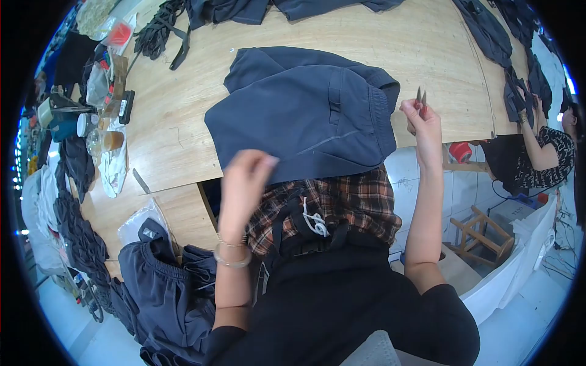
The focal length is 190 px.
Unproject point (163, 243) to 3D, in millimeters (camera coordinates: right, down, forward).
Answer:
(-454, 198, 467)

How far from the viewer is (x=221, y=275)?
299 mm

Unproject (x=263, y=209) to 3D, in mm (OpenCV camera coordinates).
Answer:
(-89, 62, 426)

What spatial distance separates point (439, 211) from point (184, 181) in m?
0.58

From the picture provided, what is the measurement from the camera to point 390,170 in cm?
121.5

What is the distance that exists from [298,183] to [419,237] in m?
0.29

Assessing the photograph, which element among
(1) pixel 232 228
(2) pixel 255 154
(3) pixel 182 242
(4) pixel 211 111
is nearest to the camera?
(1) pixel 232 228

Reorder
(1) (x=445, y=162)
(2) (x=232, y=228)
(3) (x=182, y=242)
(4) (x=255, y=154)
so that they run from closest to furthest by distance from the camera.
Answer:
(2) (x=232, y=228)
(4) (x=255, y=154)
(3) (x=182, y=242)
(1) (x=445, y=162)

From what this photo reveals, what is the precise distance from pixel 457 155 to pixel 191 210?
38.06 inches

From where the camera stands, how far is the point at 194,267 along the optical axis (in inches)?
16.99

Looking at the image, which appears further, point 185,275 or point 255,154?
point 185,275

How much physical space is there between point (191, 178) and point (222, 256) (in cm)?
22.5

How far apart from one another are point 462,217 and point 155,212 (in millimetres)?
2097

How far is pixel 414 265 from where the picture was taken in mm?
315

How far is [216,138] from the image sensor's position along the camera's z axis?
369 mm

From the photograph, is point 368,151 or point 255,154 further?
point 368,151

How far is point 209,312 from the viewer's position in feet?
1.03

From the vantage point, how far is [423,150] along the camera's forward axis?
0.862 ft

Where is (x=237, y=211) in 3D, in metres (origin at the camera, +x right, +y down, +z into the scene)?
(-0.100, 0.044, 0.276)

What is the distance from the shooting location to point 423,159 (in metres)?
0.27

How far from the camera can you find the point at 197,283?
39.9 cm

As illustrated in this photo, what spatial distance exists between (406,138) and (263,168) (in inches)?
13.11

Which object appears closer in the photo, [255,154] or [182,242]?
[255,154]
